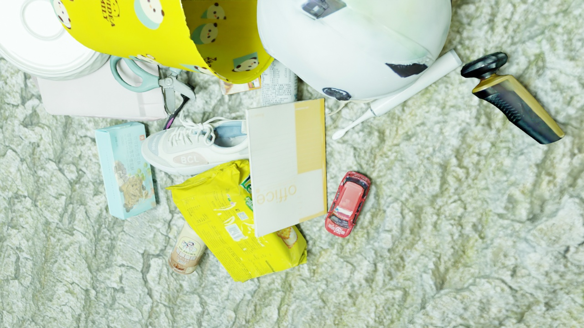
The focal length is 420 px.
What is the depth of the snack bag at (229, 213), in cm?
73.1
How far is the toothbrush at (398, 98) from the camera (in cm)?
63.6
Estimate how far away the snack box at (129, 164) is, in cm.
79.2
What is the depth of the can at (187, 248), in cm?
81.8
